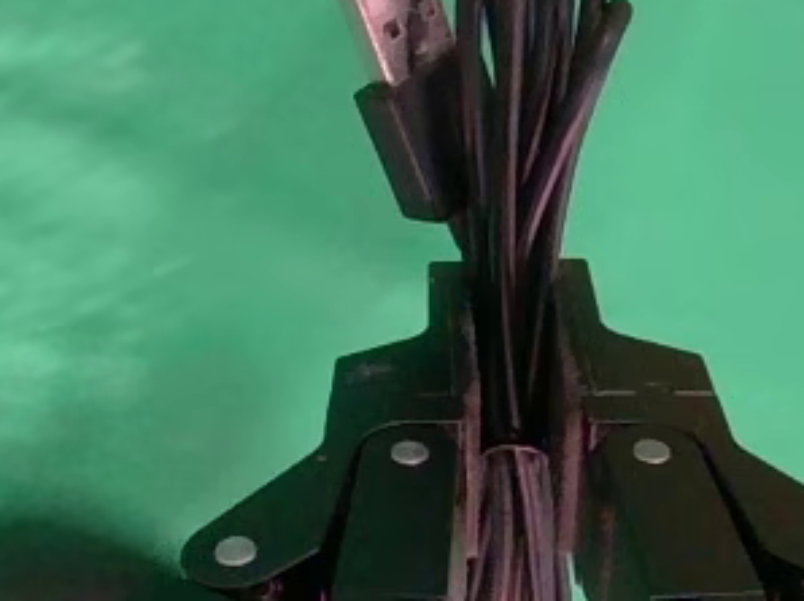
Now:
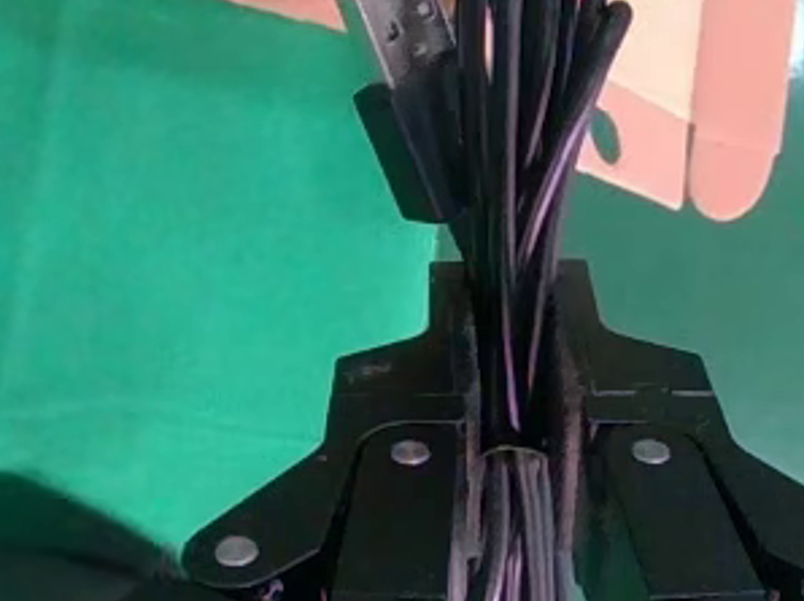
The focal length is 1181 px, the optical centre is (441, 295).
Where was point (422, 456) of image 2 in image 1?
on the gripper
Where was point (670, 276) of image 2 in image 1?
out of view
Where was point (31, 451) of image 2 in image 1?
hidden
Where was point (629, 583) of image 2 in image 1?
on the gripper
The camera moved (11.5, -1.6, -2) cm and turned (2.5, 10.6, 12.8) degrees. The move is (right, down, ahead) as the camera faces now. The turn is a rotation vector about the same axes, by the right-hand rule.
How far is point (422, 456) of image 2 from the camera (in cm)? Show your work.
Same point in image 1: it moves with the camera, so can't triangulate
Estimated depth ≈ 11.4 cm
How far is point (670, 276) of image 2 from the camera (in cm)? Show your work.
Same point in image 1: out of view, so can't triangulate
Estimated depth ≈ 52.1 cm
